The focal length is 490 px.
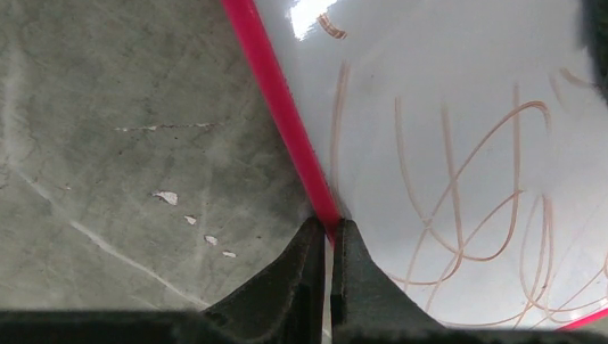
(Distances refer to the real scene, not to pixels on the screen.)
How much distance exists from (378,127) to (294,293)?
0.057 meters

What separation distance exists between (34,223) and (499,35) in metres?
0.124

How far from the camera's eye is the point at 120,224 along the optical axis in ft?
0.440

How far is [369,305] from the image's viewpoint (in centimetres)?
8.1

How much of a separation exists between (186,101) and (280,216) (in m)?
0.048

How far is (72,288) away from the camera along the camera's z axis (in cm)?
14.6

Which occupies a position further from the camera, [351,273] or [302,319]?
[351,273]

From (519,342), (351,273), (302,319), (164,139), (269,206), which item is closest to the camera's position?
(519,342)

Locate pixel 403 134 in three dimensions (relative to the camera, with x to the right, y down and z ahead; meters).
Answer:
(0.028, -0.010, 0.133)

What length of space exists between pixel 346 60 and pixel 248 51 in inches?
0.89

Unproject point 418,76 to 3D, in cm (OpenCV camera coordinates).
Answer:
(2.9, -2.4, 12.1)

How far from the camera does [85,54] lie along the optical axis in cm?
10.2

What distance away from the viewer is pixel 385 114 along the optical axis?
5.01 inches

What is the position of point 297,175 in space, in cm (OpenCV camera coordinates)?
(-0.1, 0.1, 13.7)

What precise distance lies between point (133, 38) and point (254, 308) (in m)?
0.059

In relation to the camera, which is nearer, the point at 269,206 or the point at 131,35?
the point at 131,35

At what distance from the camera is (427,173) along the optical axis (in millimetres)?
145

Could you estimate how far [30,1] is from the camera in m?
0.093

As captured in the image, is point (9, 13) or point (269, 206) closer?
point (9, 13)

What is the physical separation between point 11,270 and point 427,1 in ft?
0.413

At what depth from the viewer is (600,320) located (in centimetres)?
25.9

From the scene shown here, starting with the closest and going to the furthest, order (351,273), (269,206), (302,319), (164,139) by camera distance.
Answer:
(302,319)
(351,273)
(164,139)
(269,206)

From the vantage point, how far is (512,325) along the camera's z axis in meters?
0.227
